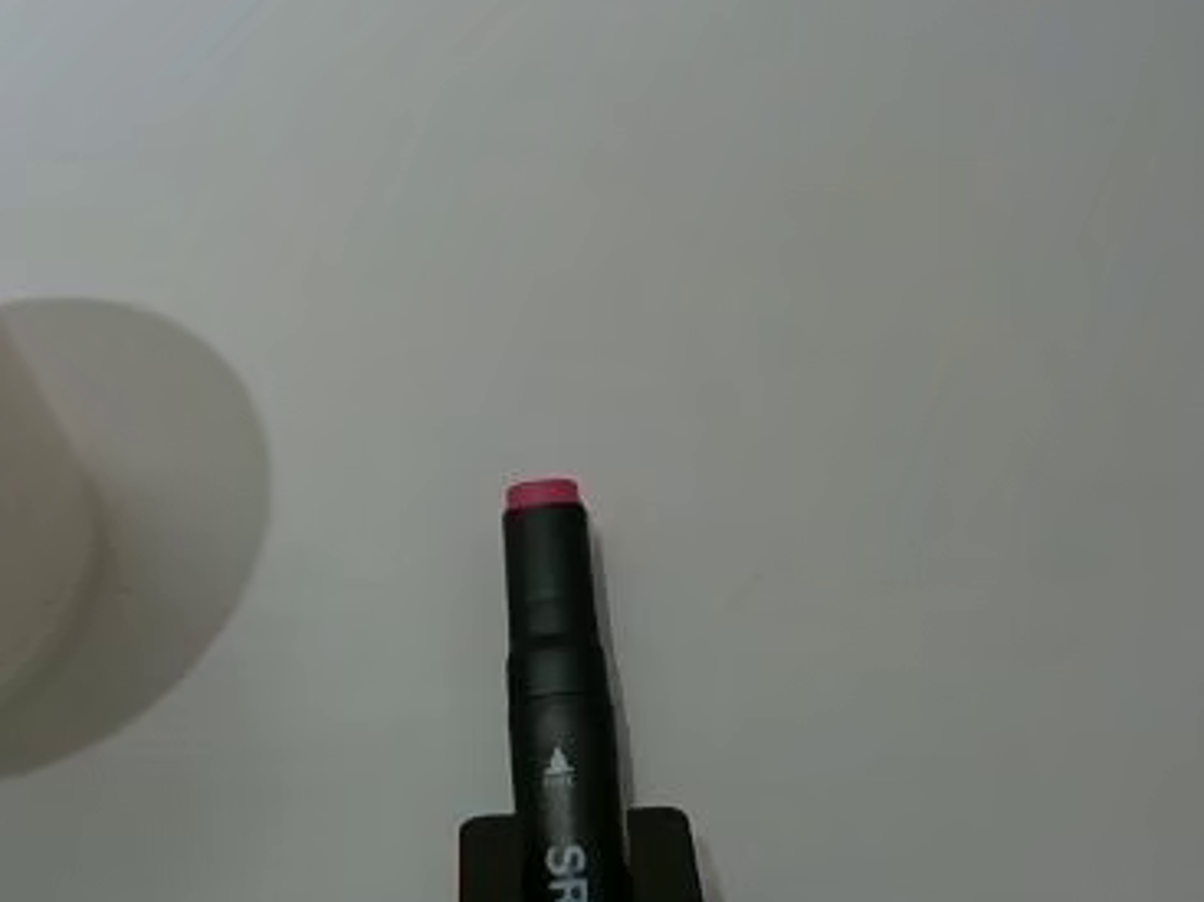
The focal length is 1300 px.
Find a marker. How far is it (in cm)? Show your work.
Position in the image: (562, 723)
Opposite edges: (517, 802), (619, 793)
Size in pixels = √((619 - 517)² + (802 - 793)²) = 102 px
Real size ≈ 1.3 cm
Depth = focal length · real size / size in pixels = 1300 · 1.3 / 102 = 16.6 cm
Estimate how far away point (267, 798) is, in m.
0.204
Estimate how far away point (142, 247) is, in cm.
25.5
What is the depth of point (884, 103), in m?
0.258
